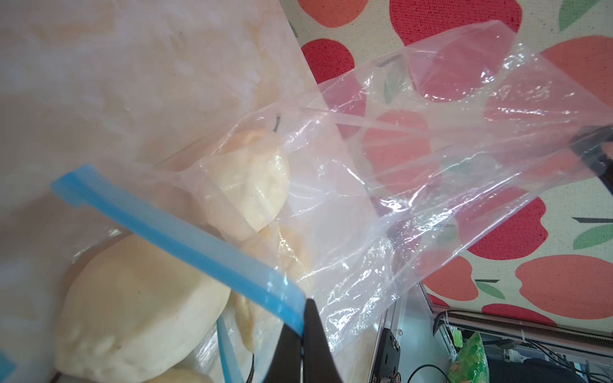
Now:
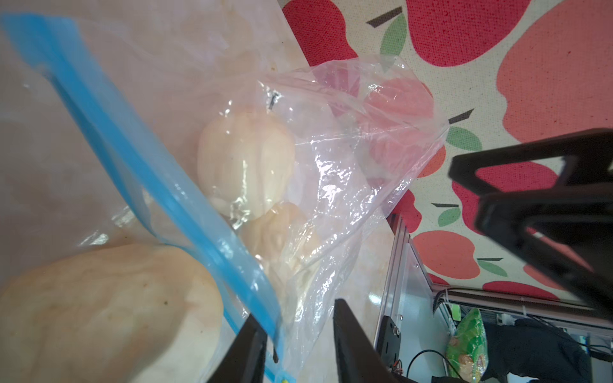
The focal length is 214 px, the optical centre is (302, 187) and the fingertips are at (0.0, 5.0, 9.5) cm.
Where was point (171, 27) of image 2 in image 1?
[221, 66]
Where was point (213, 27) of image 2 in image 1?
[249, 65]
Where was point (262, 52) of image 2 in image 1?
[285, 85]
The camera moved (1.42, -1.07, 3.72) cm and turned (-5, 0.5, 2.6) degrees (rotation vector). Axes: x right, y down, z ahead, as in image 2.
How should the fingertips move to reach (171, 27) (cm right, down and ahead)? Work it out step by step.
Same point in image 1: (221, 66)
Lens distortion: small
Corrected for the turn = (221, 66) rotated by (5, -0.5, -2.6) degrees = (208, 44)
Shift in x = 208 - 171 = 37 px
Pixels from centre = 208 - 302 = -94 px
Depth = (focal length · move right - pixels from centre · move ahead) / shift = (214 · 1.42 - (-94) · 3.72) / 37 = (303.88 - (-349.68)) / 37 = 653.56 / 37 = 17.7 cm
Right of the camera ≈ -10.8 cm
Down from the camera ≈ -12.4 cm
From the fingertips = (right, down, depth) - fingertips = (-10.8, -12.4, 17.7) - (0.0, 5.0, 9.5) = (-10.8, -17.4, 8.2) cm
Between the fingers? no
